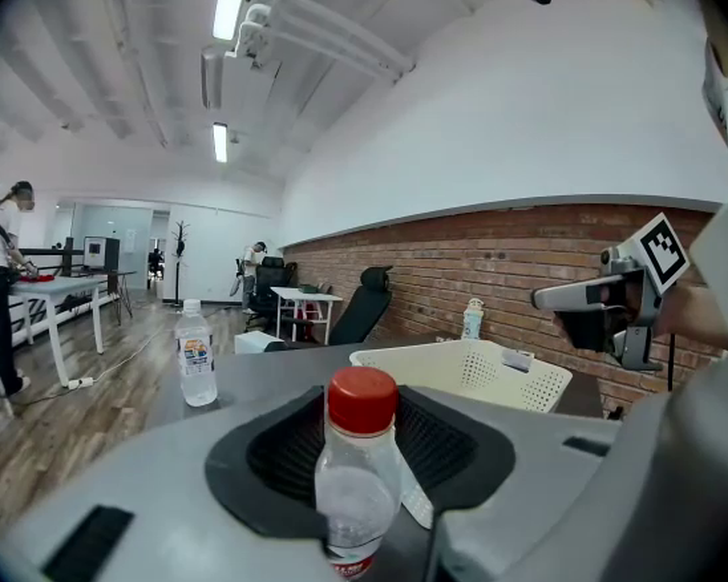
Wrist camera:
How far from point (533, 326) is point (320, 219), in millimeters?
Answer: about 2315 millimeters
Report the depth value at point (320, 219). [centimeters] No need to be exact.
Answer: about 236 centimeters
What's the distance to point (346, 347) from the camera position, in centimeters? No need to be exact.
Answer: about 72 centimeters
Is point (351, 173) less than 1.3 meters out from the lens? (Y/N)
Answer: N
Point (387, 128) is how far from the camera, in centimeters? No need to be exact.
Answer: about 140 centimeters
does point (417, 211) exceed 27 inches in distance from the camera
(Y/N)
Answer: Y
